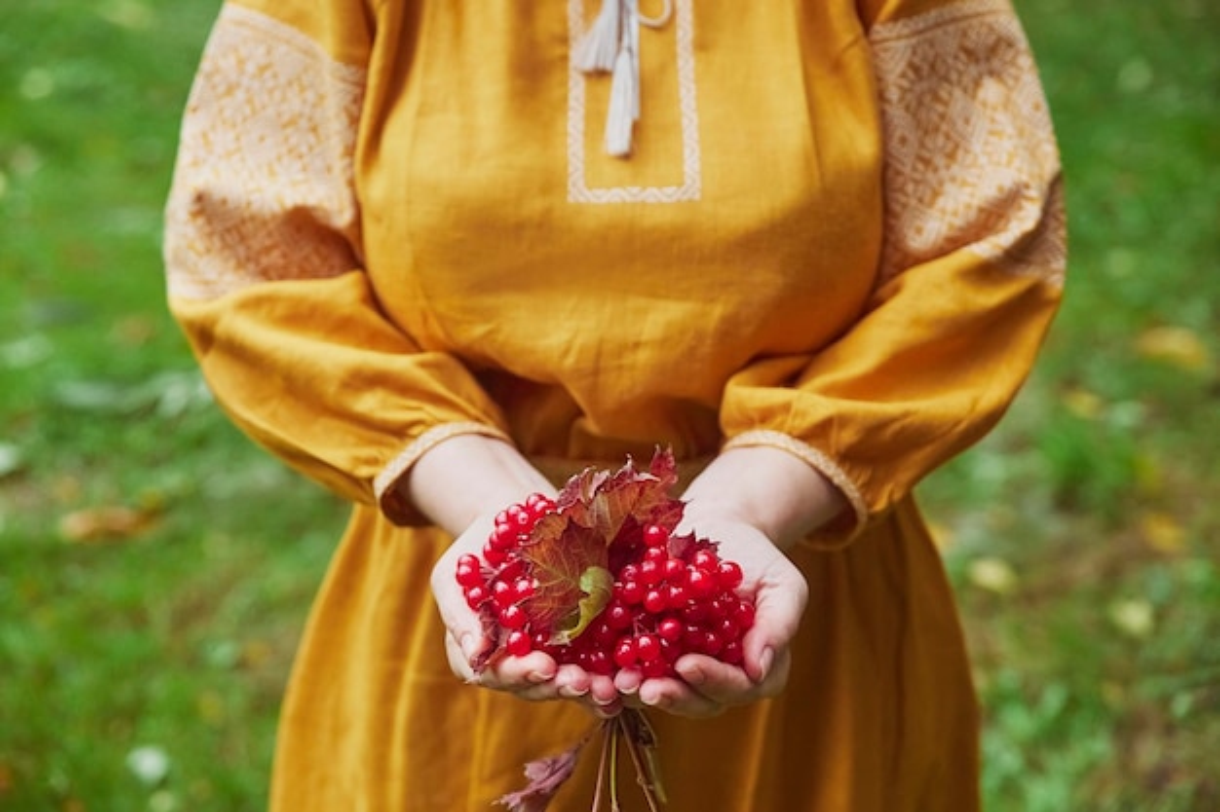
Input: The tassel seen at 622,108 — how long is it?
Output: 6 cm
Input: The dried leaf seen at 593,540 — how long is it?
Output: 11 cm
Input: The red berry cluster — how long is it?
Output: 16 cm
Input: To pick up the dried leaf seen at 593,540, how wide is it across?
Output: 7 cm
